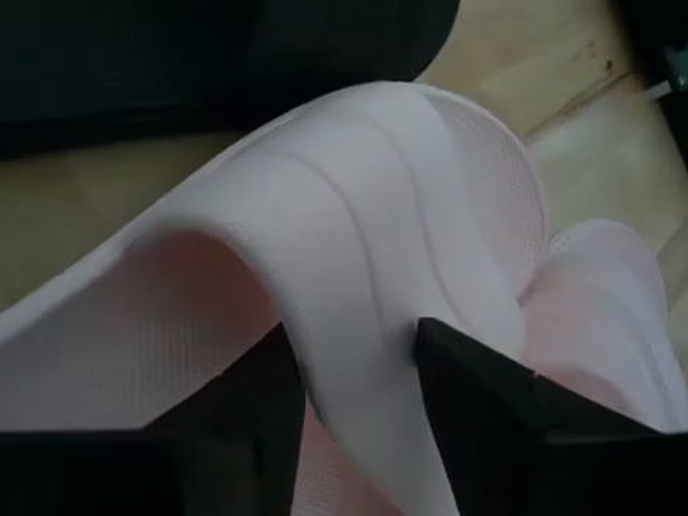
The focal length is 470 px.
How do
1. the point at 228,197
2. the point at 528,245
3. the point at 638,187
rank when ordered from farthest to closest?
the point at 638,187 > the point at 528,245 > the point at 228,197

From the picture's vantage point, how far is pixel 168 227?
0.298ft

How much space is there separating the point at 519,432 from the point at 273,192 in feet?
0.20

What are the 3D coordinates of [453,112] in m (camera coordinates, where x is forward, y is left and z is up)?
(0.157, -0.036, 0.049)

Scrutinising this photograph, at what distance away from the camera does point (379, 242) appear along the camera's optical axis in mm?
106

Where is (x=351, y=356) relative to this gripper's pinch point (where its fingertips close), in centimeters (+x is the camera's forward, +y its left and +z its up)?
(-1.2, 0.3, -0.1)

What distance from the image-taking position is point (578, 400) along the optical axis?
67mm

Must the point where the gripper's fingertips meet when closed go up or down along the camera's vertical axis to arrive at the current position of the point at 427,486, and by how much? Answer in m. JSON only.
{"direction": "down", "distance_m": 0.037}

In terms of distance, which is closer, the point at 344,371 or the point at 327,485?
the point at 344,371

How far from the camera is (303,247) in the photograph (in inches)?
3.57

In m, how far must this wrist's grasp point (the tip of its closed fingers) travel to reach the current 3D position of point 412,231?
0.03

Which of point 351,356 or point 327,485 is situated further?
point 327,485

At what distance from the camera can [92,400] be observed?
0.11 m

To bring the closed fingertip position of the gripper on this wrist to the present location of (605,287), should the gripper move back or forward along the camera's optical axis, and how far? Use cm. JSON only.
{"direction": "forward", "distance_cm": 6.9}

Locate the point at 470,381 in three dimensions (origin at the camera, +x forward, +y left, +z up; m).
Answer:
(0.076, -0.021, -0.020)

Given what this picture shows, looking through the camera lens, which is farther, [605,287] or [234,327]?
[605,287]

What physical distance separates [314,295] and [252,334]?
0.145 ft

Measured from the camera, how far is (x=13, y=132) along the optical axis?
111mm

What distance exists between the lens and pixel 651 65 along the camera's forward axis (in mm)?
427

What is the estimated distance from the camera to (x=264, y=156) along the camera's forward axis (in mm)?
99

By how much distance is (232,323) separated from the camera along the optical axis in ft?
0.41

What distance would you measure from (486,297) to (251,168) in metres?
0.08

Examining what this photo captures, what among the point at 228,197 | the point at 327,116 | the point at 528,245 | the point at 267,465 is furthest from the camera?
the point at 528,245

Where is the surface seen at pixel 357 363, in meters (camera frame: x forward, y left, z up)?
(0.099, -0.003, -0.022)

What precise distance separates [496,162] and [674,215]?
0.34 meters

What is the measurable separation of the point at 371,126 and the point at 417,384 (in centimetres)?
6.5
